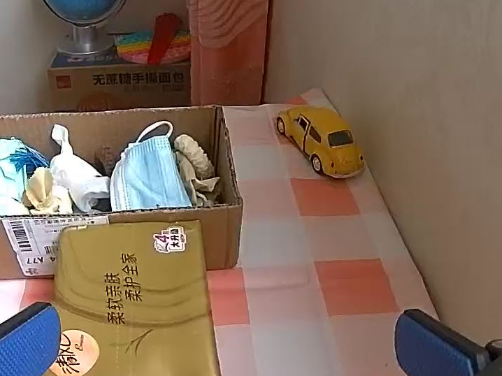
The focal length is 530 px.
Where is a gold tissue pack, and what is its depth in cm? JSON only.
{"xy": [132, 312], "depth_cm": 28.4}
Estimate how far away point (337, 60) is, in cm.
60.0
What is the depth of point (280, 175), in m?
0.498
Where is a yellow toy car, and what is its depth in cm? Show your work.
Pixel: (320, 141)
Edge pixels: (305, 156), (343, 119)
Size in pixels = √((343 - 305)² + (156 - 119)²) = 53 px
Real size ≈ 5.3 cm
Distance = focal length · real size / size in pixels = 530 · 5.3 / 53 = 53.0 cm
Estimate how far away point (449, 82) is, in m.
0.350
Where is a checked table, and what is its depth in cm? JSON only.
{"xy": [338, 193], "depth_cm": 47.6}
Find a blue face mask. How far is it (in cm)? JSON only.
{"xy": [146, 175], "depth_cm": 38.3}
